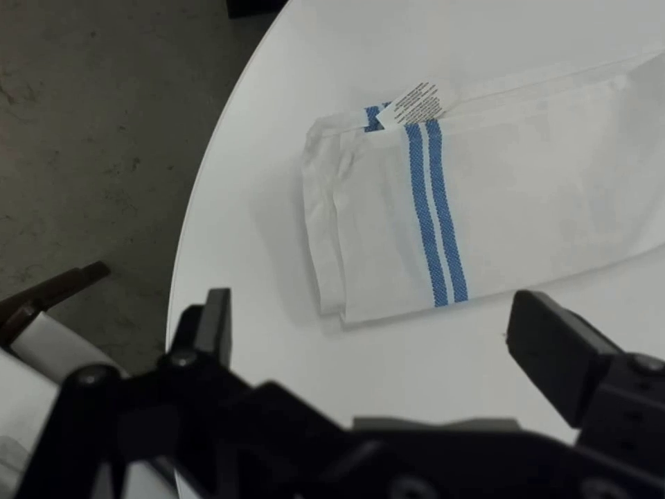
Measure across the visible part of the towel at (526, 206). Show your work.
Real size: about 15.4 cm
Opposite edges: (495, 81), (545, 281)
Apparent size = sqrt((545 - 495)^2 + (281 - 81)^2) = 206 px
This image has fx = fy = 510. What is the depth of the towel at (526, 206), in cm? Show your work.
Distance from the camera = focal length * real size / apparent size = 510 * 15.4 / 206 = 38.1 cm
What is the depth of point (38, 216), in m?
1.12
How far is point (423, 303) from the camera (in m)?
0.38
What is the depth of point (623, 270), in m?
0.39
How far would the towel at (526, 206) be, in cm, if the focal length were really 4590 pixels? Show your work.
Distance from the camera = focal length * real size / apparent size = 4590 * 15.4 / 206 = 343.1 cm
